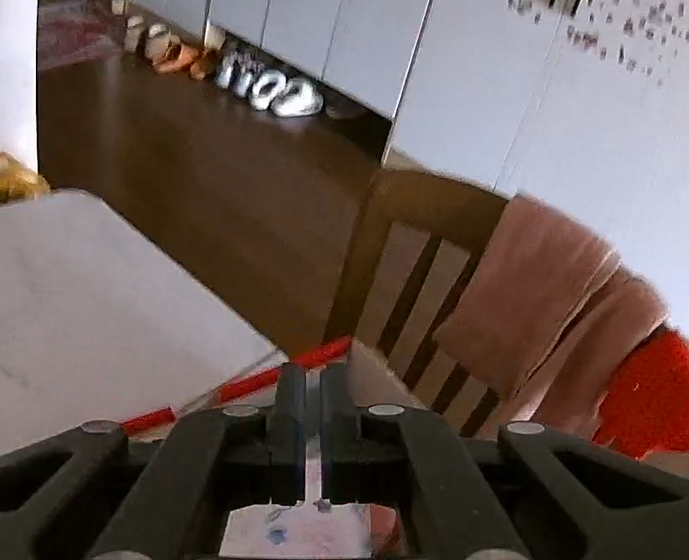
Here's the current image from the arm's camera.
Pixel column 453, row 141 has a depth from the camera of 1.98 m.
Looking at pixel column 103, row 35 and pixel column 150, row 482, what sits nearer the lens is pixel column 150, row 482.
Of pixel column 144, row 103 and pixel column 124, row 187, the one nearer the lens is pixel column 124, row 187.
